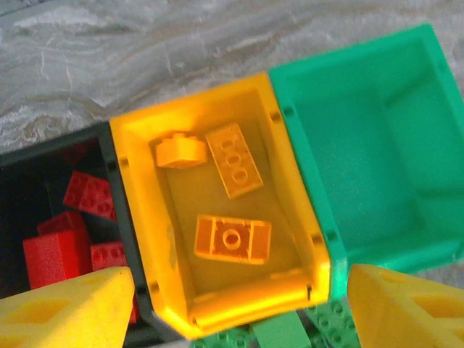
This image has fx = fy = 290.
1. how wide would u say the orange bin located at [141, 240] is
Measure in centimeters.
Roughly 11.9 cm.
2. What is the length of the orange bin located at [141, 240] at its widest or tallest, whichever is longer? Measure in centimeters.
Roughly 18.2 cm.
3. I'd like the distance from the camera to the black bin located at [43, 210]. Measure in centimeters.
Roughly 27.0 cm.
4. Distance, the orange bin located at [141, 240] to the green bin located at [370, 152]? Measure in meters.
Roughly 0.215 m.
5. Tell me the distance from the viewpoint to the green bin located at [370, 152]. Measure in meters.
Roughly 0.267 m.
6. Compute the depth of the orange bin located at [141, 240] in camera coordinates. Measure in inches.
Roughly 7.7 in.
